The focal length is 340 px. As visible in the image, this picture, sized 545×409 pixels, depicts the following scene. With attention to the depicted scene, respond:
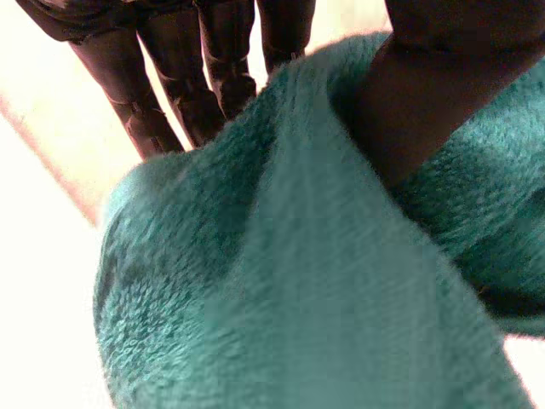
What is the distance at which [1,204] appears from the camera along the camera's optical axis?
0.537 metres

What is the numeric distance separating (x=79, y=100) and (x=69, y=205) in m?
0.188

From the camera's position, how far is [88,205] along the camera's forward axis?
598 mm

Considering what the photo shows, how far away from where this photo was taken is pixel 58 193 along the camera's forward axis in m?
0.595

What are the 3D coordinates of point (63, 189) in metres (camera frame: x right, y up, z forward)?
(-0.377, 0.032, 0.596)

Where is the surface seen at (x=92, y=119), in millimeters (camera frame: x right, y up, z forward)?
(-322, 156, 591)

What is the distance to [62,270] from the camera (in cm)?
52.2

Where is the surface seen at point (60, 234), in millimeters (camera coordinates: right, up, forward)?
(-360, -46, 560)

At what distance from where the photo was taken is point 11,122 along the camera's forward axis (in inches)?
23.34

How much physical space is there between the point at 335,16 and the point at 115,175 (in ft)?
1.581

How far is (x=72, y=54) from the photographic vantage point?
23.21 inches

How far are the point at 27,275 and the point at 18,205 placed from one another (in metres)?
0.138

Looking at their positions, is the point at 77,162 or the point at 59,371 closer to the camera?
the point at 59,371

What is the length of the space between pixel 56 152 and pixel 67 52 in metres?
0.178

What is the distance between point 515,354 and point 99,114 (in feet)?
2.280

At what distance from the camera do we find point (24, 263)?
500 millimetres

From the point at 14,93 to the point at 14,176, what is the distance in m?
0.154

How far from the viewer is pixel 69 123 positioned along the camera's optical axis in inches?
23.30

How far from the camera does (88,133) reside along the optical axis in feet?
1.942
